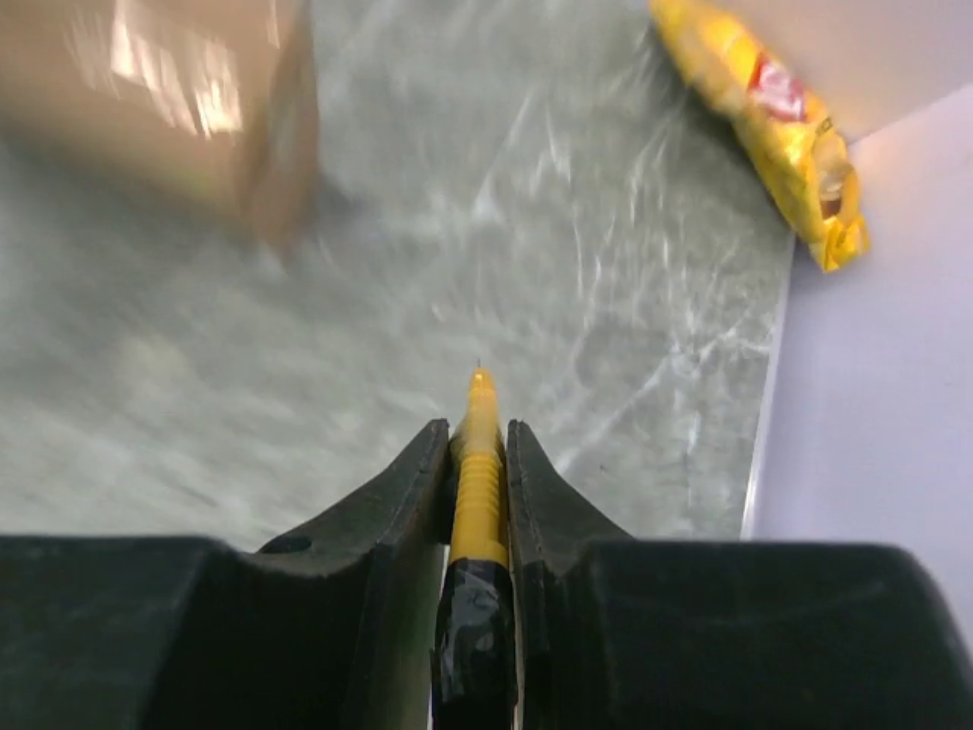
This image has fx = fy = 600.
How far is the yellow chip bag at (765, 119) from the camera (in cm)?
38.6
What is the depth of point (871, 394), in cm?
42.3
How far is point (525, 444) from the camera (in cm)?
12.4
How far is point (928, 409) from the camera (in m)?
0.38
